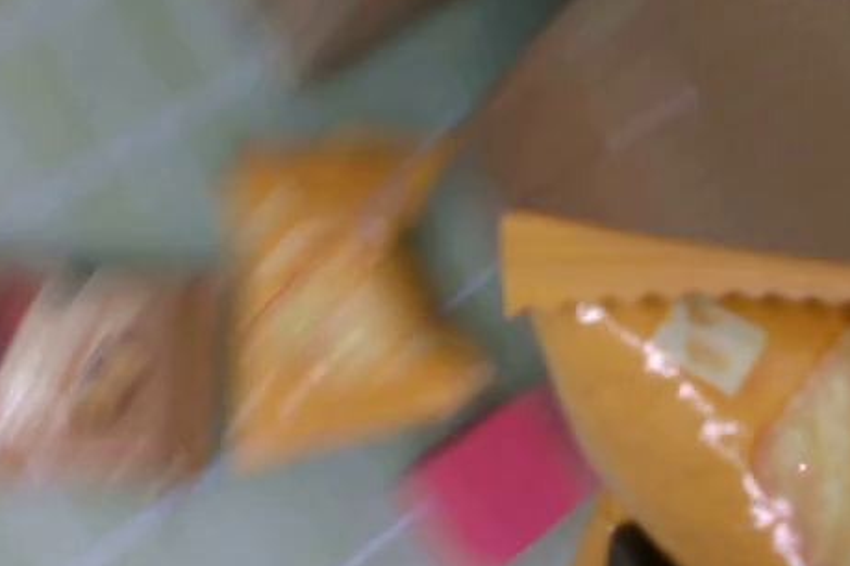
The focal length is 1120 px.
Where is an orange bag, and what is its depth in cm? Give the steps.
Pixel: (349, 359)
Endpoints: (303, 151), (367, 440)
Apparent span = √((367 − 303)² + (440 − 151)²) = 296 px
Actual span ≈ 9.3 cm
Depth = focal length × actual span / apparent span = 1120 × 9.3 / 296 = 35.2 cm
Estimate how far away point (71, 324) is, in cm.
33.1
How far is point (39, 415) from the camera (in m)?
0.328
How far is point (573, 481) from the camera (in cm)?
34.5
